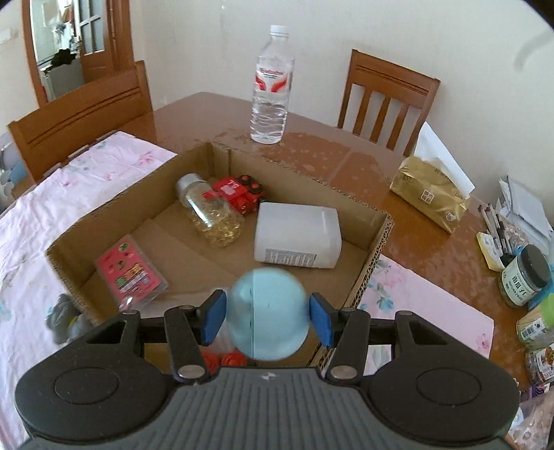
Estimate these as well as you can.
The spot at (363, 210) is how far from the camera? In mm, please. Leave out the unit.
257
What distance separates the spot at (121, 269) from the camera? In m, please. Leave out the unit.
0.233
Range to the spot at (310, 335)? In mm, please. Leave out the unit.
214
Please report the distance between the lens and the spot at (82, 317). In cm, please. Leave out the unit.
17.7
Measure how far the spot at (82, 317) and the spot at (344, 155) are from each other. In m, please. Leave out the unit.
0.467
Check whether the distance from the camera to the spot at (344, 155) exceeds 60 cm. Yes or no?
No.
